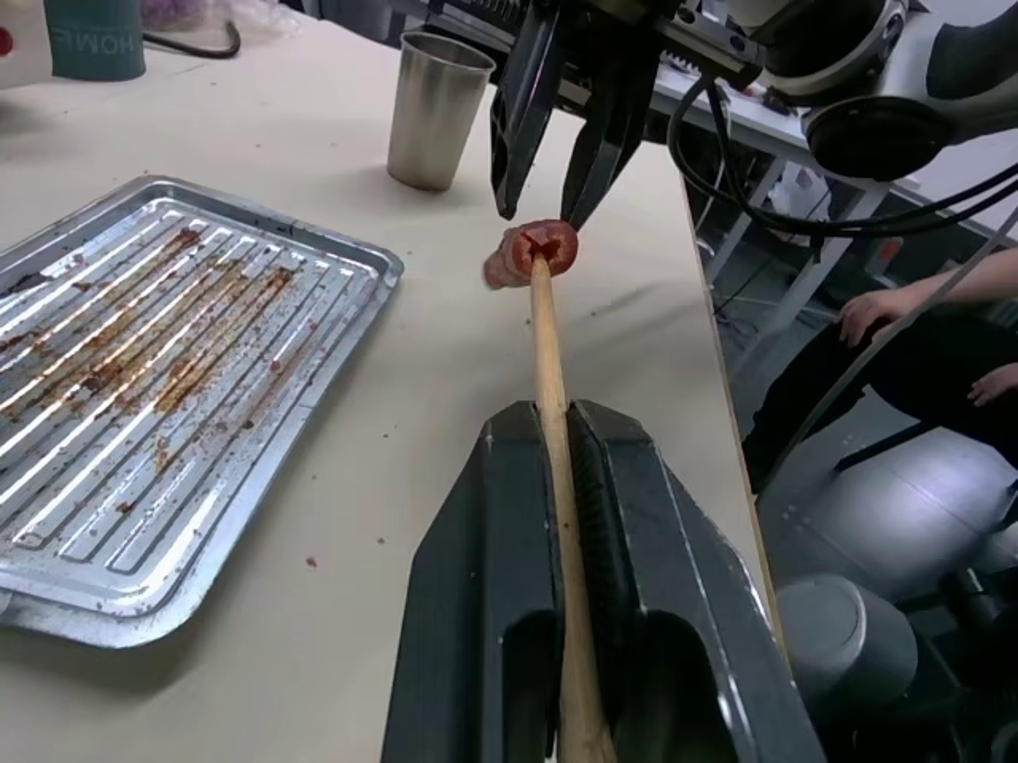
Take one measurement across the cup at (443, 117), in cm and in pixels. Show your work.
Actual size ≈ 5.0 cm
Opposite edges: (397, 100), (470, 127)
Size in the image = √((470 − 397)² + (127 − 100)²) = 78 px
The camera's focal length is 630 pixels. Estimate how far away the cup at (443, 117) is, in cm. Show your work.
Distance from the camera = focal length × actual size ÷ size in the image = 630 × 5.0 ÷ 78 = 40.4 cm
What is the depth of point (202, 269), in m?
0.285
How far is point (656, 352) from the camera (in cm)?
35.1
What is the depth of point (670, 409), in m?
0.314
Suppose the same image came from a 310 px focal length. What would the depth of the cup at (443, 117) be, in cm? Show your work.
Distance from the camera = focal length × actual size ÷ size in the image = 310 × 5.0 ÷ 78 = 19.9 cm
